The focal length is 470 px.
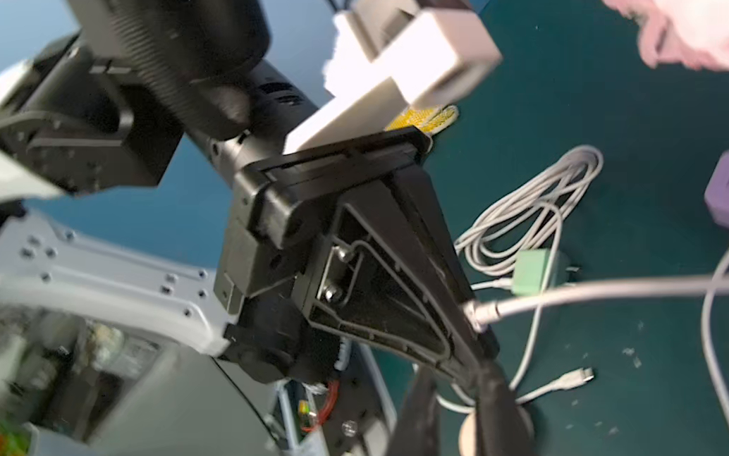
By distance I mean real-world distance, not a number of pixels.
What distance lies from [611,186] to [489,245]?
0.142 meters

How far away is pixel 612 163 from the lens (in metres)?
0.444

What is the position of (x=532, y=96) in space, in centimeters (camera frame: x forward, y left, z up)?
(56.1, -21.4, 15.4)

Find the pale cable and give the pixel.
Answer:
[613, 291]

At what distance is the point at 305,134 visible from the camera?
0.191 metres

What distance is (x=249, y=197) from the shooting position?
7.02 inches

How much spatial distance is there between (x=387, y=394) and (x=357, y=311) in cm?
35.4

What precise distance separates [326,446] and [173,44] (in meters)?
0.458

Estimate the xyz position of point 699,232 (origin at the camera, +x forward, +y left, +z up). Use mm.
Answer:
(362, -279, -6)

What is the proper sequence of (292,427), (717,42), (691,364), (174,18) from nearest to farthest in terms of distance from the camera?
(717,42)
(174,18)
(691,364)
(292,427)

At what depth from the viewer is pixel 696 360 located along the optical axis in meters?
0.337

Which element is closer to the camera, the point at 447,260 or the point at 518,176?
the point at 447,260

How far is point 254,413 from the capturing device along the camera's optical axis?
2.217 feet

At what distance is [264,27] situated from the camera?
216mm

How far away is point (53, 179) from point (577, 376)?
38.5 cm

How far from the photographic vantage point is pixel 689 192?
379 millimetres

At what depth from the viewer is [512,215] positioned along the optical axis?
47.9 centimetres
